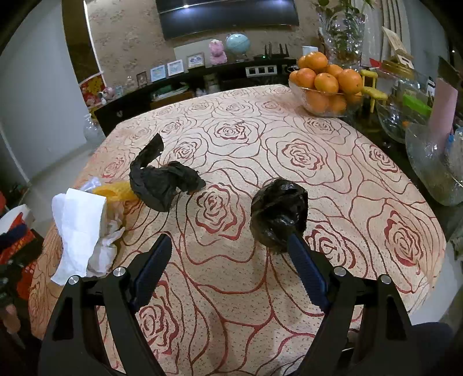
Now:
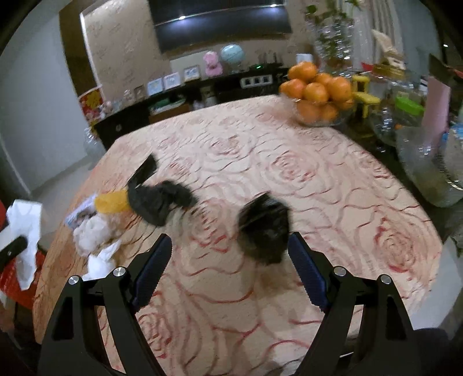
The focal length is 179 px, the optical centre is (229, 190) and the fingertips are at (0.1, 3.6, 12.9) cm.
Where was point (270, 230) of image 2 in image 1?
[286, 216]
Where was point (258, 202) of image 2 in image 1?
[274, 187]
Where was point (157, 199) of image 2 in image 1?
[162, 182]
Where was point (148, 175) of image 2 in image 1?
[152, 157]
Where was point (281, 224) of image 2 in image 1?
[298, 210]
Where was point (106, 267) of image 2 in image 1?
[107, 253]
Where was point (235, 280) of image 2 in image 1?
[246, 269]
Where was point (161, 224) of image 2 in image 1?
[164, 209]
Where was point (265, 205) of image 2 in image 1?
[282, 189]
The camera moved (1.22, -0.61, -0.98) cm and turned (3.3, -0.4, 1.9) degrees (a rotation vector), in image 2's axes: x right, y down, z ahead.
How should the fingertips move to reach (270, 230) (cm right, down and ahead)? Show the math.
In image 1: (286, 216)
Lens distortion: small
With the camera's turn undone = (286, 216) rotated by (-3.3, 0.4, -1.9) degrees = (289, 225)
Disparity in x = 289 - 270 = 19 px
Pixels from centre = 289 - 229 = 60 px
Depth = (focal length × move right - pixels from centre × move ahead) / disparity = (179 × 1.22 - 60 × (-0.98)) / 19 = (218.38 - (-58.8)) / 19 = 277.18 / 19 = 14.6 cm
Right of the camera = (x - centre x) × depth / focal length = (270 - 229) × 14.6 / 179 = 3.3 cm
Down from the camera = (y - centre y) × depth / focal length = (230 - 190) × 14.6 / 179 = 3.3 cm
From the fingertips = (right, down, depth) - fingertips = (3.3, 3.3, 14.6) - (0.1, 3.6, 12.9) = (3.2, -0.3, 1.7) cm
Would the fingertips close on that exact spot? no
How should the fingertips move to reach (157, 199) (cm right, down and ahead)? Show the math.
In image 1: (162, 182)
Lens distortion: small
With the camera's turn undone = (162, 182) rotated by (-3.3, 0.4, -1.9) degrees = (163, 195)
Disparity in x = 163 - 157 = 6 px, too small to triangulate
Depth by eye ≈ 19.2 cm
Right of the camera ≈ -8.2 cm
Down from the camera ≈ 1.0 cm
From the fingertips = (right, down, depth) - fingertips = (-8.2, 1.0, 19.2) - (0.1, 3.6, 12.9) = (-8.3, -2.6, 6.3) cm
Would the fingertips close on that exact spot? no
